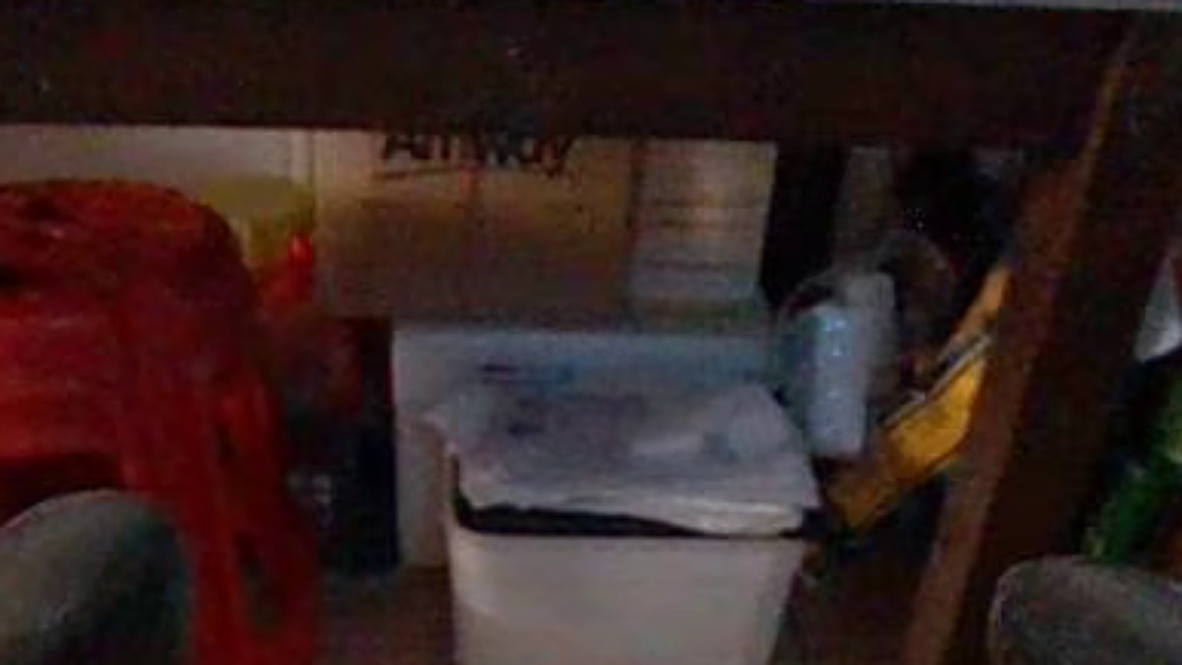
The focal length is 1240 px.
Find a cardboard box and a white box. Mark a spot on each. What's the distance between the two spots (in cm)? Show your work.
Cardboard box: pixel (442, 225), depth ≈ 116.0 cm
White box: pixel (574, 608), depth ≈ 110.2 cm
Offset in the image plane ≈ 37.3 cm
Depth offset = 116.0 - 110.2 = 5.8 cm
Distance = sqrt(offset in the image plane^2 + depth offset^2) = sqrt(37.3^2 + 5.8^2) = 37.7 cm
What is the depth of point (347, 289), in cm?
119.6
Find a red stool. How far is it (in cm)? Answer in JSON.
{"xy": [50, 350], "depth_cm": 83.7}
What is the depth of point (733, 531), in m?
1.05
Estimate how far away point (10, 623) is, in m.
0.08
